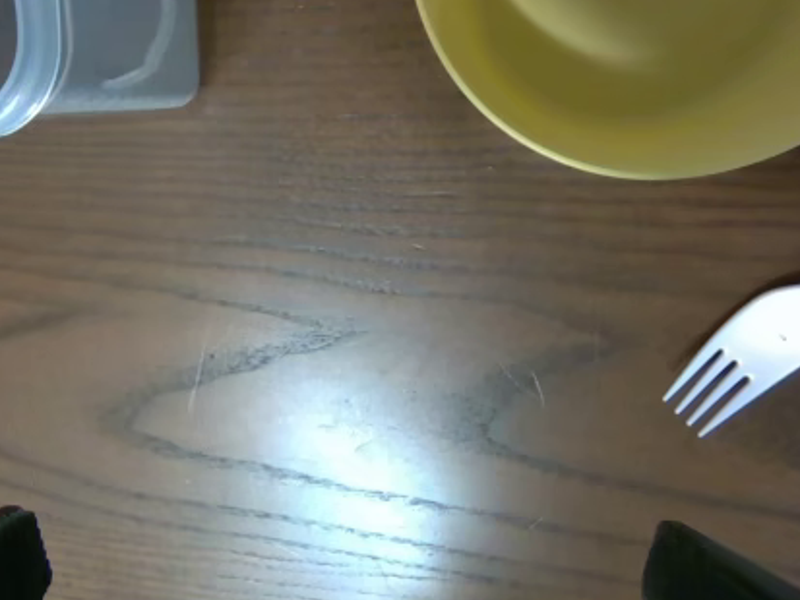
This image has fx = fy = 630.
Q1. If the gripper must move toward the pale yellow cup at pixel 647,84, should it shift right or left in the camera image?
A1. right

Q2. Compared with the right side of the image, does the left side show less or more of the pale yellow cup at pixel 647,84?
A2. less

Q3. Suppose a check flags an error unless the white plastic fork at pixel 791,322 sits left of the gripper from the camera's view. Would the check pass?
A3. no

